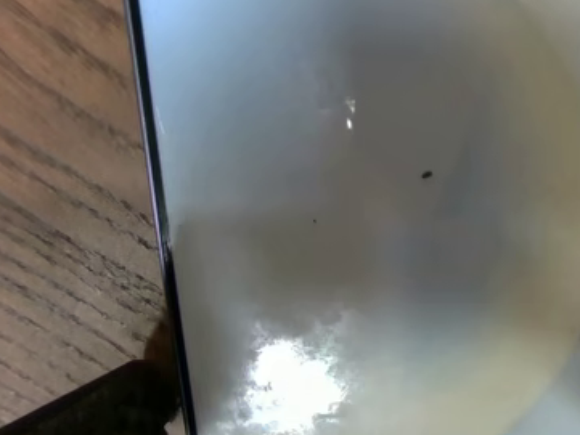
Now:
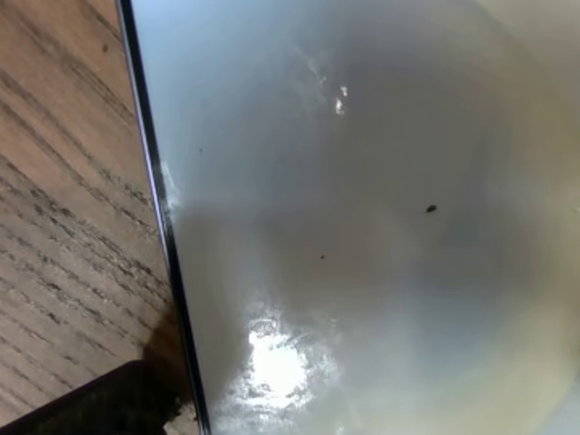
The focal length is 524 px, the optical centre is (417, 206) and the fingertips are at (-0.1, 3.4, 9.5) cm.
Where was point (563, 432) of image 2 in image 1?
[553, 416]
